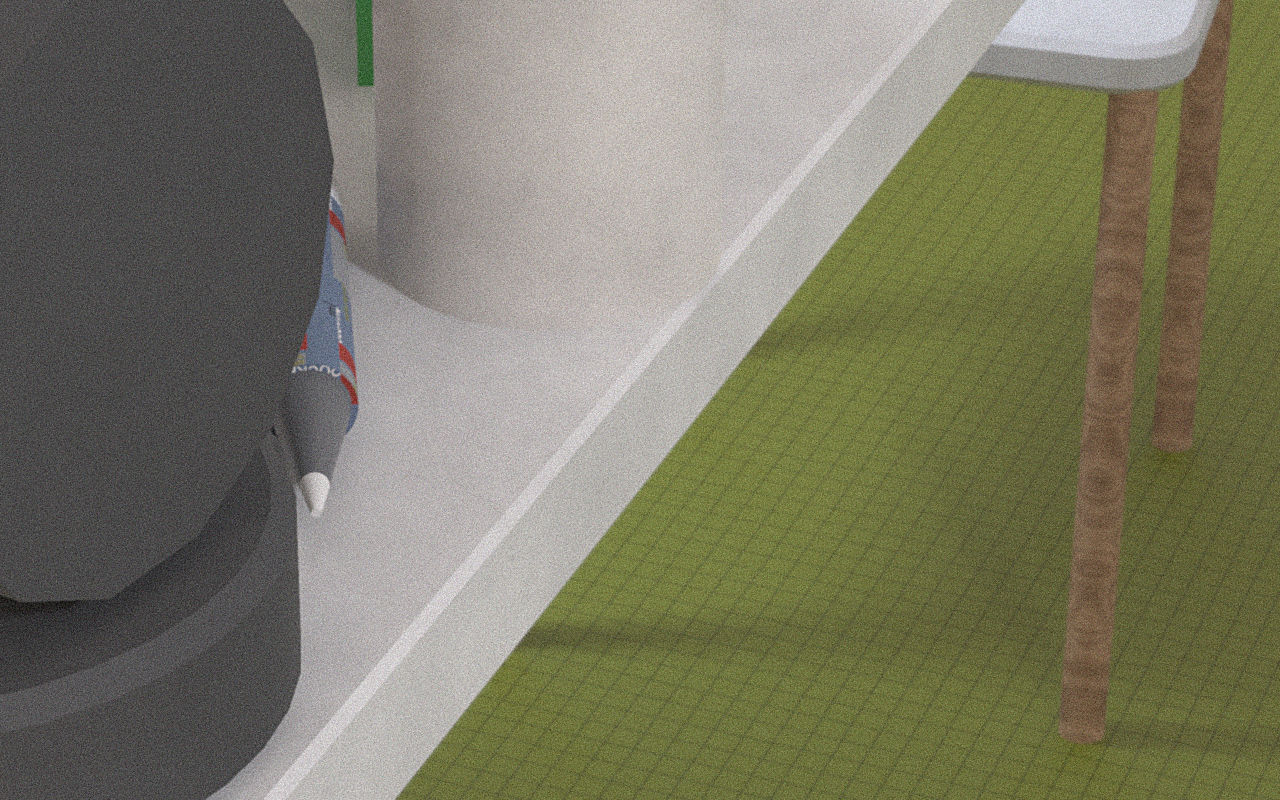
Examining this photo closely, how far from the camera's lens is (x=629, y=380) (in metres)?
0.731

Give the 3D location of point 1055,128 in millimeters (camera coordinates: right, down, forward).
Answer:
(341, -223, 3104)

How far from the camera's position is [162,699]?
57.8 centimetres

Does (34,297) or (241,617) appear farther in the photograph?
(241,617)

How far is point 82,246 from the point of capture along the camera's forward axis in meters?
0.547

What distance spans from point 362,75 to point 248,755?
277 mm

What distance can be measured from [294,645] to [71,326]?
9.0 cm

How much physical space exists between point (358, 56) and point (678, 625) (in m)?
1.589

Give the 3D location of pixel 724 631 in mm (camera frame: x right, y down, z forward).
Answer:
(54, 148, 2411)

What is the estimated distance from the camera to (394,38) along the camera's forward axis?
0.734 metres

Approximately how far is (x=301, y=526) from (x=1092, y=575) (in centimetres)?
160.5

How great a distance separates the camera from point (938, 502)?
2560 mm

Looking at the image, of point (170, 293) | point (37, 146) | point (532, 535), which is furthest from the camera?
point (532, 535)

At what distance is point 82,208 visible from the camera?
0.545 meters

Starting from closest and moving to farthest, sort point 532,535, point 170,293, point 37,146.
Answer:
1. point 37,146
2. point 170,293
3. point 532,535

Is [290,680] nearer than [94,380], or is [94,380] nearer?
[94,380]

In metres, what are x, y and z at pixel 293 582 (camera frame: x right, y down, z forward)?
(-0.056, 0.030, 0.615)

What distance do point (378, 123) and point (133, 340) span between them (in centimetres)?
19.5

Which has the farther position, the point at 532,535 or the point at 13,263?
the point at 532,535

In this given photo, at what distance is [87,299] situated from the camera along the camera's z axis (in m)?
0.552

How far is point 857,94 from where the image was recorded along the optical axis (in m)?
0.849

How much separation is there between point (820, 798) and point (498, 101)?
5.113 ft

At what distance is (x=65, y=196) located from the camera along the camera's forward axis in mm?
540
